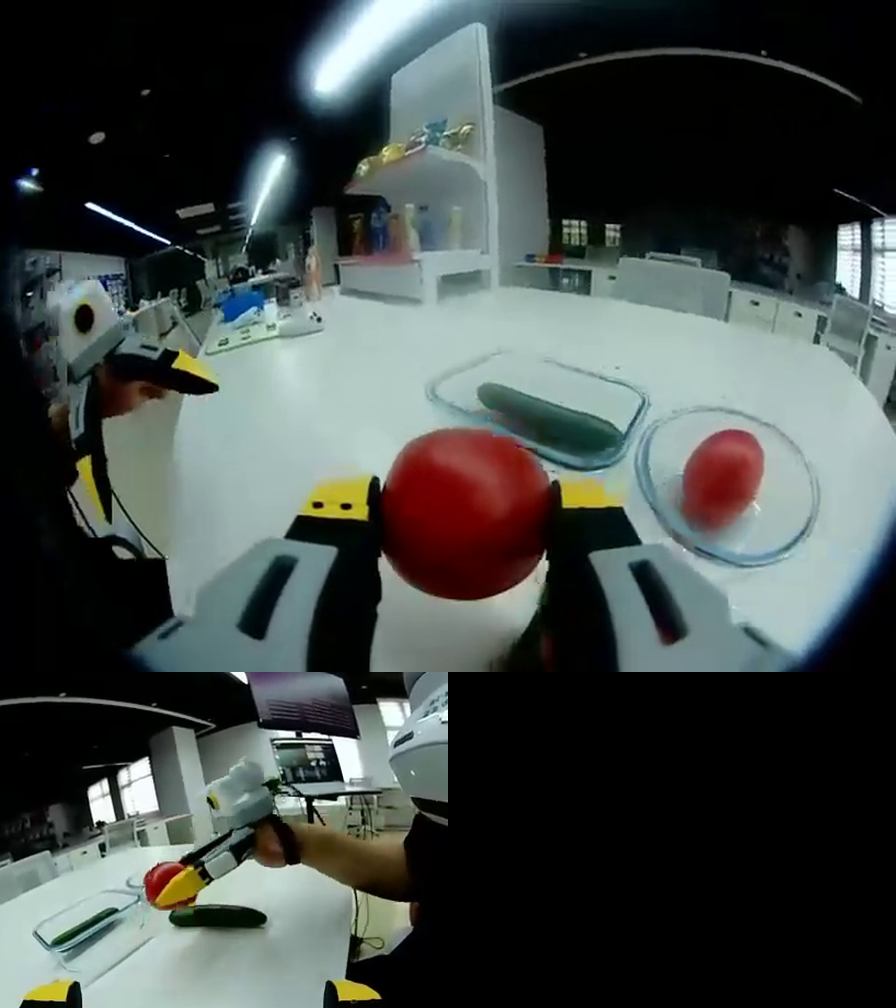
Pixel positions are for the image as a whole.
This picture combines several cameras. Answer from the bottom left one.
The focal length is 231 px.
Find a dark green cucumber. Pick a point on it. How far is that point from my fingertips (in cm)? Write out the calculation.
Where the fingertips would meet: at (196, 957), depth ≈ 12.4 cm
Dark green cucumber: at (217, 916), depth ≈ 34.6 cm
Ahead = object depth - fingertip depth = 34.6 - 12.4 = 22.2 cm
Right of the fingertips ≈ 2.8 cm
Down from the fingertips ≈ 2.2 cm
Total distance = sqrt(ahead^2 + right^2 + down^2) = sqrt(22.2^2 + 2.8^2 + 2.2^2) = 22.5 cm
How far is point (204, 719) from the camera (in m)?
3.999
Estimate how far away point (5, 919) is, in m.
0.572
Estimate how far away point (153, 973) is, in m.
0.273
